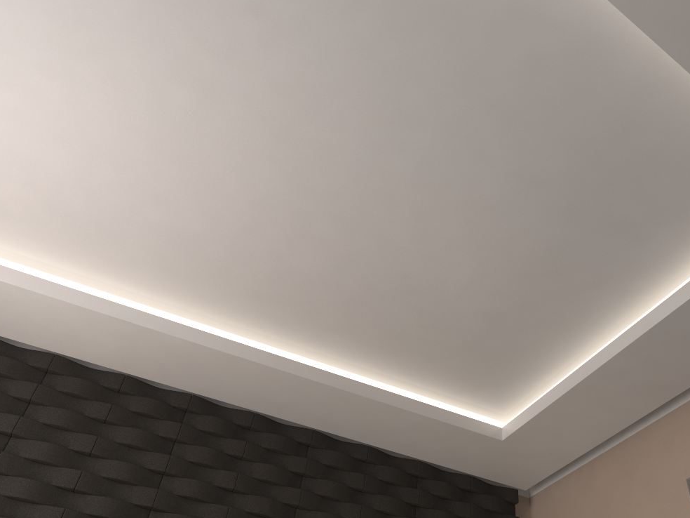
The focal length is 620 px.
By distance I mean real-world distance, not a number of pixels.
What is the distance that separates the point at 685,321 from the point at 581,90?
135 cm

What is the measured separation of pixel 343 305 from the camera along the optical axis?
11.2 ft

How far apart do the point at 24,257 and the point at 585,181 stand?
9.50ft

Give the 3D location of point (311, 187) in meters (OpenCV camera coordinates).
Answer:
(-0.15, -0.33, 2.83)

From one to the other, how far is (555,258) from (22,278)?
107 inches

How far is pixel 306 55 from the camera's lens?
2.36 m

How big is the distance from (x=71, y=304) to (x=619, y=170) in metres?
2.82

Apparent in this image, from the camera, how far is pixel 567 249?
2877mm

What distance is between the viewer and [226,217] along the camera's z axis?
10.0 ft

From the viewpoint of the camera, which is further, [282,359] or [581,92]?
[282,359]

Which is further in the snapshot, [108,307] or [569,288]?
[108,307]

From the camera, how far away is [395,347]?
3649mm

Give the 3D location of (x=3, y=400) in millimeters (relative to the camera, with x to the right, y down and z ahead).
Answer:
(-1824, 760, 3563)

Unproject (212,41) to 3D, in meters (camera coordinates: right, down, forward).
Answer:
(-0.49, -0.82, 2.38)

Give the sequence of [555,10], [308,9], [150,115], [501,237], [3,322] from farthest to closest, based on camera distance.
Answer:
[3,322], [501,237], [150,115], [308,9], [555,10]

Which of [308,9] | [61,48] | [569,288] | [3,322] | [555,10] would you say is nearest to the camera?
[555,10]

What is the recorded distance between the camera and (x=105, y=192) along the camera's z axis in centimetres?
305

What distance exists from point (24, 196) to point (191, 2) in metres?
1.45

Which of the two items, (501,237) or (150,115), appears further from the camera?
(501,237)

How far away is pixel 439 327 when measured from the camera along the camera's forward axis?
3.45 metres

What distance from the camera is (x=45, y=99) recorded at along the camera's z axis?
270 centimetres

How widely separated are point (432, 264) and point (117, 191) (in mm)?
1536

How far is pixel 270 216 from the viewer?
3006mm
